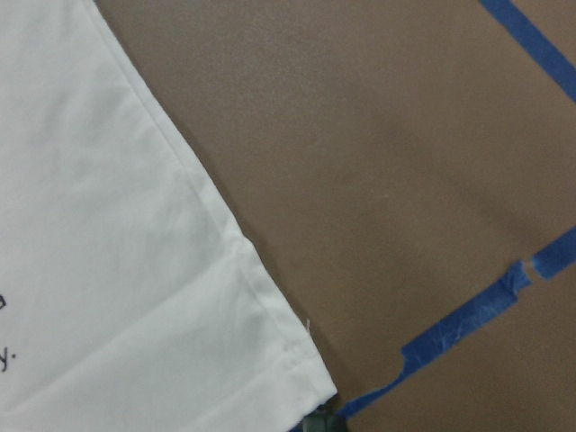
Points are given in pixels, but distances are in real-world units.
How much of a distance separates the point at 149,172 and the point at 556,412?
18.7 centimetres

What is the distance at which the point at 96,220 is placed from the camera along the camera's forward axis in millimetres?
186

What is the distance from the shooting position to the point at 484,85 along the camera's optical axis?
0.572 ft

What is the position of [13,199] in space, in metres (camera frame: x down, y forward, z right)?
(-0.007, 0.195, -0.129)

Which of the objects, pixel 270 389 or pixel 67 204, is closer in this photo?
pixel 270 389

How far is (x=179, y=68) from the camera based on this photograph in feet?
0.646

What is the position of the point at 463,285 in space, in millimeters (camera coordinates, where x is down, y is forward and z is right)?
(28, 161, 67)

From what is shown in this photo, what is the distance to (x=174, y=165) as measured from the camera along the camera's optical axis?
7.33 inches

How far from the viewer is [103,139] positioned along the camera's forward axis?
0.634 ft

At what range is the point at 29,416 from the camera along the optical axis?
17.5cm

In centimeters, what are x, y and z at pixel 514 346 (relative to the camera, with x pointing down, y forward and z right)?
(4.9, 15.5, 8.4)

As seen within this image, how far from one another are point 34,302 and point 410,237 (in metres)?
0.165

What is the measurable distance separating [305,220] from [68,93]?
0.131 m

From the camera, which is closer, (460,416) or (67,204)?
(460,416)

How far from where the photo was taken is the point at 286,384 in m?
0.161

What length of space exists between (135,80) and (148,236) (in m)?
0.076

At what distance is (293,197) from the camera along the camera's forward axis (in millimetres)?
177

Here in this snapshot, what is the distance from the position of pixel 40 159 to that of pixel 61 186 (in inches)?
0.73

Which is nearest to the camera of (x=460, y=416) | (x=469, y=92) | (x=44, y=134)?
(x=460, y=416)

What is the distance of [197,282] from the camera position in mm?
174

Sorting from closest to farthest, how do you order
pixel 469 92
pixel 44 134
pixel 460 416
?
pixel 460 416, pixel 469 92, pixel 44 134

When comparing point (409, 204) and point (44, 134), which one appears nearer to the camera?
point (409, 204)

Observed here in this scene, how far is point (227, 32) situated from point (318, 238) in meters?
0.107
